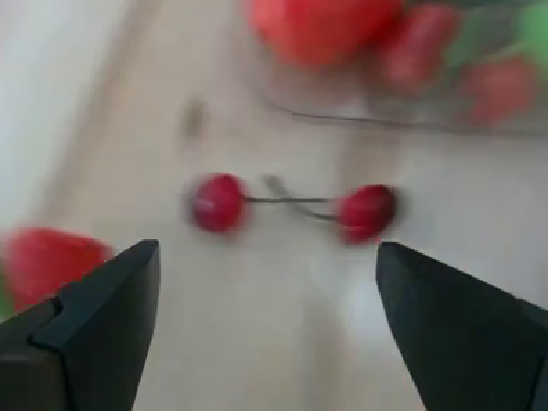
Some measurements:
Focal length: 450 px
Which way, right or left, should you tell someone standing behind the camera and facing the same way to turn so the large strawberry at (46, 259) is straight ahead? left
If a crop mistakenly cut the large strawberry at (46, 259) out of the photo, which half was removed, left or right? left
